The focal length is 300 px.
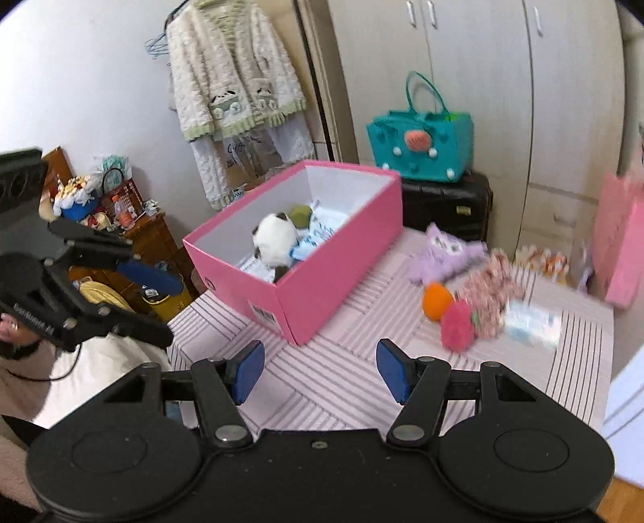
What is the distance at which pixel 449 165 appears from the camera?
32.16 inches

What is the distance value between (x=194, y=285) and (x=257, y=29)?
1.25 m

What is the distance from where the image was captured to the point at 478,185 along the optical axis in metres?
0.84

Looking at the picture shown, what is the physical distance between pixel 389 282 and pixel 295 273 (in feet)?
0.56

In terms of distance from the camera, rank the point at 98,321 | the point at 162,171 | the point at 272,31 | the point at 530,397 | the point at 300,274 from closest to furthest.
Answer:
the point at 530,397 < the point at 98,321 < the point at 300,274 < the point at 272,31 < the point at 162,171

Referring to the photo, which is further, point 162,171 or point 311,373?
point 162,171

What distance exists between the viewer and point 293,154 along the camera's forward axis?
4.567 feet

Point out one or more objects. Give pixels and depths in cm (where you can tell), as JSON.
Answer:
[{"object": "black case", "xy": [447, 205], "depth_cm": 87.4}, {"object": "teal bag", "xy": [421, 147], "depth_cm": 80.8}, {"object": "pink bag", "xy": [620, 237]}]

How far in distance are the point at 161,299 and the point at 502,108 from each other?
1.54 m

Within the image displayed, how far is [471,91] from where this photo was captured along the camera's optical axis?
754 mm

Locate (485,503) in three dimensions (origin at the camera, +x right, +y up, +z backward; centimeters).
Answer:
(2.6, -3.5, -3.2)

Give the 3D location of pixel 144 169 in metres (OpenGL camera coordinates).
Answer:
(-0.973, 0.611, -1.394)

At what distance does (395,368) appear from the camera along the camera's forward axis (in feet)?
0.37

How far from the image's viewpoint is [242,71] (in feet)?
3.24

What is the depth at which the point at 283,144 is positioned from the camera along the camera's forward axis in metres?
1.36

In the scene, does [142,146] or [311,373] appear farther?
[142,146]

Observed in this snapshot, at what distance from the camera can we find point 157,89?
48.18 inches

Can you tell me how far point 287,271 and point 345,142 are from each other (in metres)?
1.10
